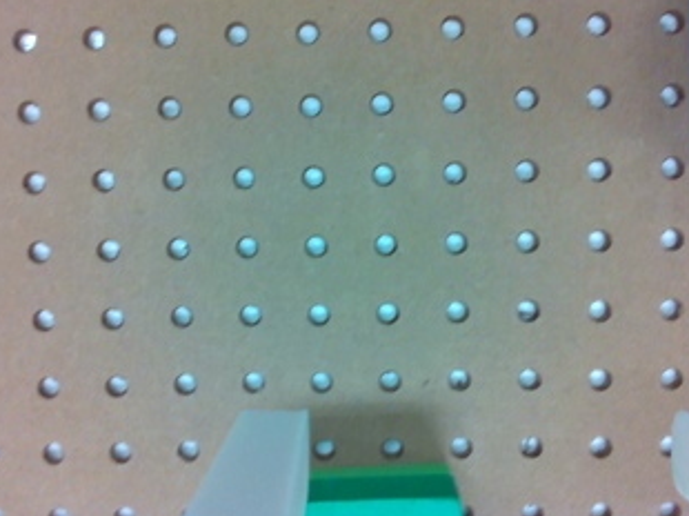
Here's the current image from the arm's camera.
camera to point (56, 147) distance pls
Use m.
0.247 meters
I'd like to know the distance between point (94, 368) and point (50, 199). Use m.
0.064 meters
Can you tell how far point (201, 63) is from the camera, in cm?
24.3 centimeters
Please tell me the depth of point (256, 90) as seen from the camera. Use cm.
24.3 centimeters
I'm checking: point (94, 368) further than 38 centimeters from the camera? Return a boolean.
False
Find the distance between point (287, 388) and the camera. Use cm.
25.2 centimeters
